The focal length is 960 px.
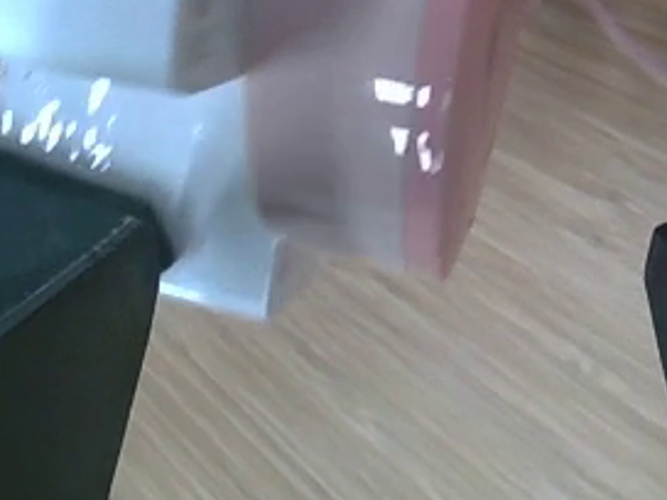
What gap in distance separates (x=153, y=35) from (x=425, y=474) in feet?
0.743

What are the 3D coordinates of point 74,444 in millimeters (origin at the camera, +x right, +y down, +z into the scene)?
(-30, 23, 119)

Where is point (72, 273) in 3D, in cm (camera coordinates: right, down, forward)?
(-3.1, 0.2, 12.0)

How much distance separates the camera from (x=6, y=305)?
0.358ft

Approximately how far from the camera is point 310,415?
0.346 metres

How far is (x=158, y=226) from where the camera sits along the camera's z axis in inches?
6.35

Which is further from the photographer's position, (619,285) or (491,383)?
(491,383)

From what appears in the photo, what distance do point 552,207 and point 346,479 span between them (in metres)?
0.143

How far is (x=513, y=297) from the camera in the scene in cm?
25.7

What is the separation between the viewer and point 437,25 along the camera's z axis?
115 mm

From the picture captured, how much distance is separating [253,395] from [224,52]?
26.9cm

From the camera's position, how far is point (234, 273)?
162mm

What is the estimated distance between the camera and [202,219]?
15.8cm

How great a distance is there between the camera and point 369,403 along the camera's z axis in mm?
319

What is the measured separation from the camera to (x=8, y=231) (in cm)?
16.6

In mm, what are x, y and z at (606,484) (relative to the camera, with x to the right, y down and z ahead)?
(70, 60, 248)

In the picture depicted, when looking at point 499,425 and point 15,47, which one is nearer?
point 15,47

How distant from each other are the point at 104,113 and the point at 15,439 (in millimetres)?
72

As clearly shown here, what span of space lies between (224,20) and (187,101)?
40mm

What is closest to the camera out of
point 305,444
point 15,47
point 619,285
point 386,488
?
point 15,47

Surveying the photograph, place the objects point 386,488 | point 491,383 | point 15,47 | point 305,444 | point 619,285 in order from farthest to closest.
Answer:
point 305,444, point 386,488, point 491,383, point 619,285, point 15,47

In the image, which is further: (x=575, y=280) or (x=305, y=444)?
(x=305, y=444)

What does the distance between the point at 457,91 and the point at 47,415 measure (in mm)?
61
